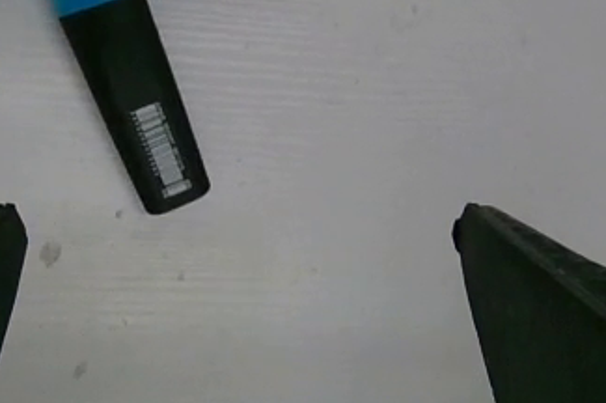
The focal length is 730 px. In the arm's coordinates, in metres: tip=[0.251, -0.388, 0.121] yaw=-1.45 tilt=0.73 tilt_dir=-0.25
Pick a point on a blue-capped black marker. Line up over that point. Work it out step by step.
Blue-capped black marker: at (114, 53)
Going straight down, the gripper lands at: (160, 130)
Error right in the picture ≈ -0.014 m
Error up in the picture ≈ 0.026 m
Picture right, in the arm's axes = (cos(yaw), sin(yaw)) = (cos(-1.45), sin(-1.45)) = (0.121, -0.993)
Picture up, in the arm's axes = (-sin(yaw), cos(yaw)) = (0.993, 0.121)
Move = error right * picture right + error up * picture up = -0.014 * (0.121, -0.993) + 0.026 * (0.993, 0.121) = (0.024, 0.017) m
Goal = tip + move = (0.251, -0.388) + (0.024, 0.017) = (0.275, -0.371) m
Distance to move = sqrt(0.024^2 + 0.017^2) = 0.029 m
Lined up before the move (within 0.02 m)? 0.029 >= 0.02, so no
